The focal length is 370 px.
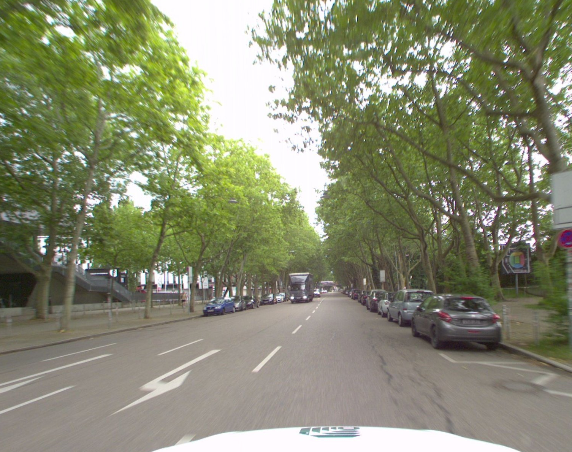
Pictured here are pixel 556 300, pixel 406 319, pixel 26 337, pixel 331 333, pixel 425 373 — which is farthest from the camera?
pixel 26 337

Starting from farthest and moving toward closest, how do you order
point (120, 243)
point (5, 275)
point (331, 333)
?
point (5, 275) → point (120, 243) → point (331, 333)

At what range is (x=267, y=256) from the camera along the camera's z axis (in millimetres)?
58605

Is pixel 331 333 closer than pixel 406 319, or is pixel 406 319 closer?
pixel 331 333

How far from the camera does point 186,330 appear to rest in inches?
624

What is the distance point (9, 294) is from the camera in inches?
1407

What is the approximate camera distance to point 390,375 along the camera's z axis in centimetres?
584

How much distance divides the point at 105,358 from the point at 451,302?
8.87 m

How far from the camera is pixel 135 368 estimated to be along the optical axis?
759cm

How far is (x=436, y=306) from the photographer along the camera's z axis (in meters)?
9.44

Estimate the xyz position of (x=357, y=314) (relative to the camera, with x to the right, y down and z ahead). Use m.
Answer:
(4.58, 5.51, 22.55)

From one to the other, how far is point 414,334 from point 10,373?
10676 mm

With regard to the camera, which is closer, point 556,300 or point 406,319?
point 556,300

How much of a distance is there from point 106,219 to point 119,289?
18.5 meters

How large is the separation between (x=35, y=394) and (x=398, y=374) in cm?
599

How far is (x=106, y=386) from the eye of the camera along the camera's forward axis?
610cm

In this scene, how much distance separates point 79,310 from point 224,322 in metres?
25.6

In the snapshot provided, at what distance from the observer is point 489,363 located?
6.94 metres

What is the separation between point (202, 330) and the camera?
15.4 m

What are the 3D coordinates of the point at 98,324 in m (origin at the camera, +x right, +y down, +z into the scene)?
(-10.71, 5.70, 21.91)

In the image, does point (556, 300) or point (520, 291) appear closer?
point (556, 300)

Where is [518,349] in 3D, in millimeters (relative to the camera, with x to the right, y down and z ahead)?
(5762, 2964, 8192)

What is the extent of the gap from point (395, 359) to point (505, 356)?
2937 mm
